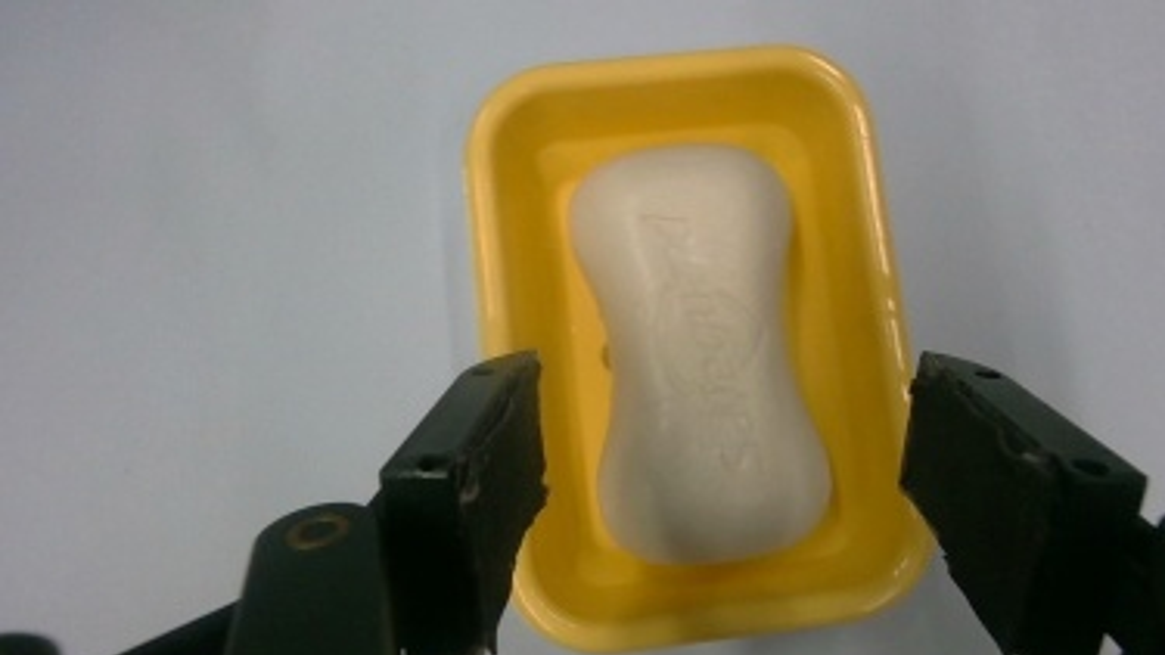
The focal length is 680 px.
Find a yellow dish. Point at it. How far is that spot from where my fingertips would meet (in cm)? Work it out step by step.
Where the fingertips would meet: at (711, 411), depth ≈ 11.2 cm
Yellow dish: at (694, 94), depth ≈ 15.7 cm
Forward = object depth − fingertip depth = 15.7 − 11.2 = 4.5 cm
Right of the fingertips ≈ 0.0 cm
Down from the fingertips ≈ -7.1 cm
Total distance = √(forward² + right² + down²) = √(4.5² + 0.0² + (-7.1)²) = 8.4 cm
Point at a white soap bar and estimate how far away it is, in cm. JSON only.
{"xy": [706, 352], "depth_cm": 13.8}
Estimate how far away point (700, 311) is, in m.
0.139
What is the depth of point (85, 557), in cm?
17.0
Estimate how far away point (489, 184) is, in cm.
14.8
